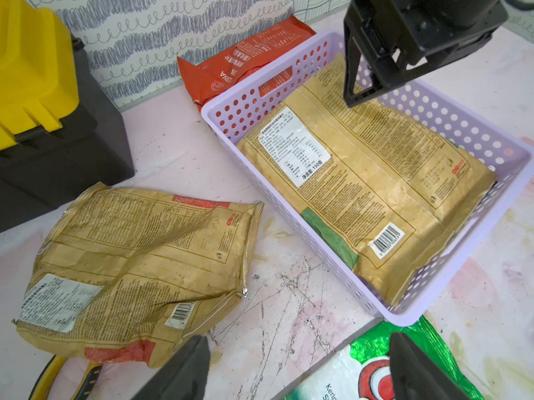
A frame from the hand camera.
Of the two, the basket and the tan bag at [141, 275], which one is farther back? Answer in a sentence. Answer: The basket sits farther back.
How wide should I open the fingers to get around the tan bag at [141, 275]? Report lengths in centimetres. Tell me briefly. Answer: Looks like 26.7 cm.
